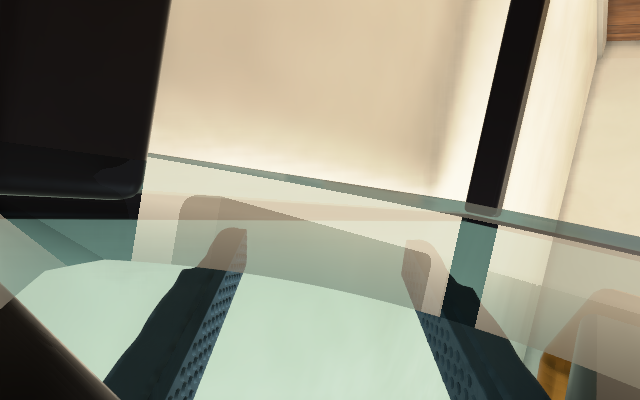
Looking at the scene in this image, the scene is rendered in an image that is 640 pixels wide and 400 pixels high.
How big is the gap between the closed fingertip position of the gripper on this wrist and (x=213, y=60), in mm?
103

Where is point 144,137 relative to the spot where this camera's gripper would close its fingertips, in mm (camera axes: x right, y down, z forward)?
(-41, -36, -80)

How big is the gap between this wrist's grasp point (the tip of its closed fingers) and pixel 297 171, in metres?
0.094

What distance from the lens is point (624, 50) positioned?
5.887 ft

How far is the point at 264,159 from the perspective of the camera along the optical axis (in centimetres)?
22.4

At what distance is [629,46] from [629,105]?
10.66 inches

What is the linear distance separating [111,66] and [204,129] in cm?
11.2

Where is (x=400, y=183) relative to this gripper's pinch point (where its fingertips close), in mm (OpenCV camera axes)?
(75, -38, 211)

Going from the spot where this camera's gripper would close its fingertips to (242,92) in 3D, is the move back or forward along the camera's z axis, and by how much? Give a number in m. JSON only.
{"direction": "forward", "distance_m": 0.035}

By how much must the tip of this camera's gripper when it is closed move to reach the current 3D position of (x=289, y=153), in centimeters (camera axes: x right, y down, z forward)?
(-2.1, -5.1, 7.4)

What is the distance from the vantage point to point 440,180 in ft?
1.531

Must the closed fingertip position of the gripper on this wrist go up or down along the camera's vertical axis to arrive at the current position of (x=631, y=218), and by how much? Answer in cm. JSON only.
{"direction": "down", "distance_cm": 6.0}

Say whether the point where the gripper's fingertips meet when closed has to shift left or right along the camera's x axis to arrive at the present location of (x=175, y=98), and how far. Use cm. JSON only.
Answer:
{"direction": "left", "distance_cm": 6.6}

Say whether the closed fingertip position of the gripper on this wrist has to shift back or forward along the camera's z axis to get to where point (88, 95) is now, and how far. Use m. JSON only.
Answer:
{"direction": "back", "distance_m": 0.091}

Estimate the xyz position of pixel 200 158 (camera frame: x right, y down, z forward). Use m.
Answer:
(-0.058, -0.020, 0.190)

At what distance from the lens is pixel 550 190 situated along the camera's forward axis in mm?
1411

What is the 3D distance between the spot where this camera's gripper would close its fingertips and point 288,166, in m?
0.089

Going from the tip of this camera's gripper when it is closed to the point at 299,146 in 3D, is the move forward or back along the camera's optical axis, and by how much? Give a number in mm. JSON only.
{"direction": "forward", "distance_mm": 80}

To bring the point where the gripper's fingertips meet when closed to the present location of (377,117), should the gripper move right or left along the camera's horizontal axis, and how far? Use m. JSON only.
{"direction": "right", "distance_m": 0.044}

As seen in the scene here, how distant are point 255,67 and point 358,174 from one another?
133mm
